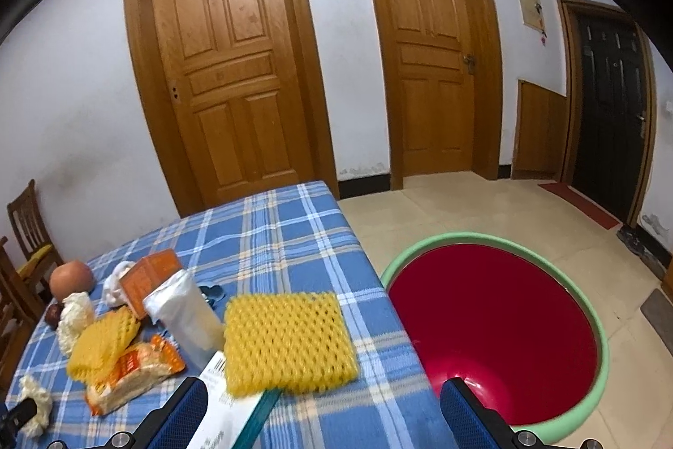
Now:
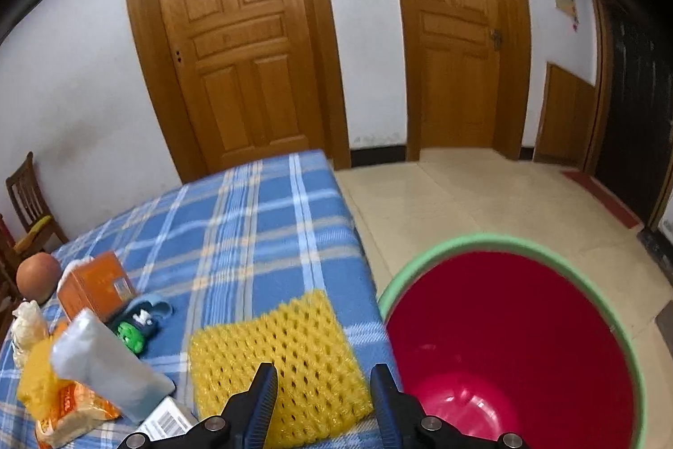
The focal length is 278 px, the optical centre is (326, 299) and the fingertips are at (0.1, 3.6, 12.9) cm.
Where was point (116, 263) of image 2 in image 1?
[176, 257]
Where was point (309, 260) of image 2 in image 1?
[328, 255]
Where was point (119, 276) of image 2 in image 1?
[178, 268]
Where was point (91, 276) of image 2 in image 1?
[159, 263]
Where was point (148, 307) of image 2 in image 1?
[206, 290]
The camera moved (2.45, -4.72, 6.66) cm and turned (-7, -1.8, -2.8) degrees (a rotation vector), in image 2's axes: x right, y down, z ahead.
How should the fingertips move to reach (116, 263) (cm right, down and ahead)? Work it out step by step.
Same point in image 1: (176, 257)
Lens distortion: too large to triangulate
Depth by eye ≈ 16.2 cm
Right of the camera ≈ -15.7 cm
Down from the camera ≈ -2.7 cm
From the fingertips = (right, down, depth) − fingertips = (-15.7, -2.7, 16.2) − (0.1, 3.6, 12.9) = (-15.8, -6.3, 3.3) cm
Is that point where the fingertips would close? no
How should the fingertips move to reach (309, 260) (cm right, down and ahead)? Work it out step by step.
Same point in image 1: (328, 255)
Lens distortion: small
With the camera's turn undone = (328, 255) rotated by (7, 1.8, 2.8) degrees = (340, 220)
Shift in y = 220 − 260 = -40 px
Pixels from centre = 220 − 299 = -79 px
Depth = (focal length × move down − pixels from centre × move ahead) / shift = (278 × (-4.72) − (-79) × 6.66) / (-40) = (-1312.16 − (-526.14)) / (-40) = -786.02 / (-40) = 19.7 cm
Right of the camera = (x − centre x) × depth / focal length = (309 − 326) × 19.7 / 278 = -1.2 cm
Down from the camera = (y − centre y) × depth / focal length = (260 − 299) × 19.7 / 278 = -2.8 cm
From the fingertips = (right, down, depth) − fingertips = (-1.2, -2.8, 19.7) − (0.1, 3.6, 12.9) = (-1.3, -6.4, 6.8) cm
Is that point where the fingertips would close? no
